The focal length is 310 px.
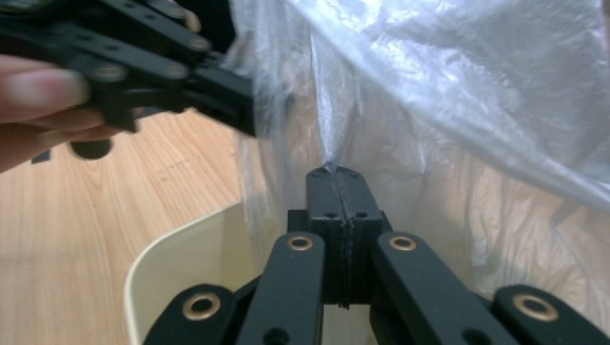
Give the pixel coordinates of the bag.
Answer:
(462, 108)

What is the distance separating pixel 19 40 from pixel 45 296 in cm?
26.9

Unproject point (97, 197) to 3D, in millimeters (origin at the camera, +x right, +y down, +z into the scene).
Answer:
(-247, 31, 370)

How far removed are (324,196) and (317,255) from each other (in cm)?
2.8

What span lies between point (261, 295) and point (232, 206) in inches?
4.70

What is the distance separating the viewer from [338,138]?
0.121m

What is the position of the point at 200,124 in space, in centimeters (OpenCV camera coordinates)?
(-16.1, -7.4, 48.7)

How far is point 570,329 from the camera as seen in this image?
4.8 centimetres

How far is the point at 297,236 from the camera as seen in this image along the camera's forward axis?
0.072 meters

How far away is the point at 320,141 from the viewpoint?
11.9cm

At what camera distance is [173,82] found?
0.404 ft

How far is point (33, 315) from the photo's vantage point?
0.267m

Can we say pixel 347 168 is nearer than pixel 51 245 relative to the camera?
Yes

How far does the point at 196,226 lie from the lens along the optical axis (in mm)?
161

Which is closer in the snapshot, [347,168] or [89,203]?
[347,168]

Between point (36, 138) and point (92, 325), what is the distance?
176mm

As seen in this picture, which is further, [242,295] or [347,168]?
[347,168]

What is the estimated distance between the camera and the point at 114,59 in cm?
11.7
